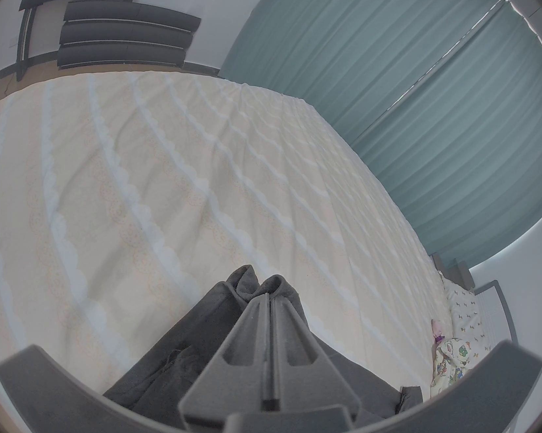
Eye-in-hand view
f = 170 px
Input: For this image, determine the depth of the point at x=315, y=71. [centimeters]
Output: About 115.7 centimeters
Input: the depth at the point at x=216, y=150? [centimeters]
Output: About 24.6 centimeters
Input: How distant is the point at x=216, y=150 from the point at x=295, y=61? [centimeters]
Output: About 165.0 centimeters
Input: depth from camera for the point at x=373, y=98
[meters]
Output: About 1.024 meters
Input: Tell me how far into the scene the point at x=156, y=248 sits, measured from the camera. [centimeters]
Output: About 13.3 centimeters
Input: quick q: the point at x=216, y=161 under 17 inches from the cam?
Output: Yes
